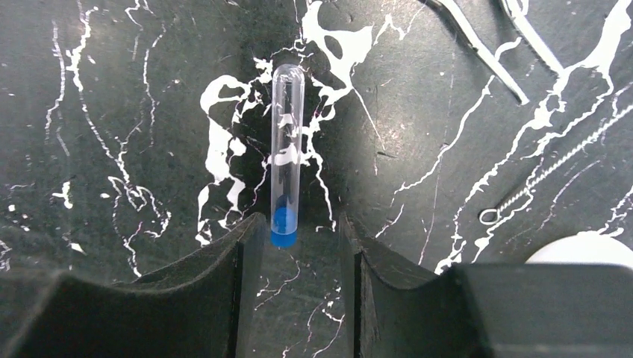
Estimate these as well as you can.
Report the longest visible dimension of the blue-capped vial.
8.5 centimetres
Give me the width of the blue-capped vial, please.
1.3 centimetres
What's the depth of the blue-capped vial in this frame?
12.8 centimetres
